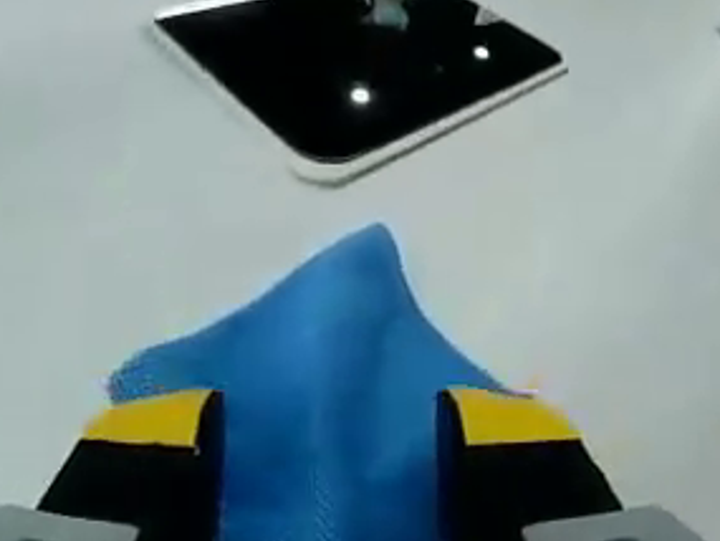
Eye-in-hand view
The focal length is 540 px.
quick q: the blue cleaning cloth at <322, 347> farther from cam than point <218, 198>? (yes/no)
No
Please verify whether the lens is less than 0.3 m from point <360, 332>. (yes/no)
Yes
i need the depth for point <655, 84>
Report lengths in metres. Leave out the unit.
0.36
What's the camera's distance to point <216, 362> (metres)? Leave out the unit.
0.14
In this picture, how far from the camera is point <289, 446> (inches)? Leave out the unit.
5
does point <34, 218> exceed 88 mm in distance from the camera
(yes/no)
Yes
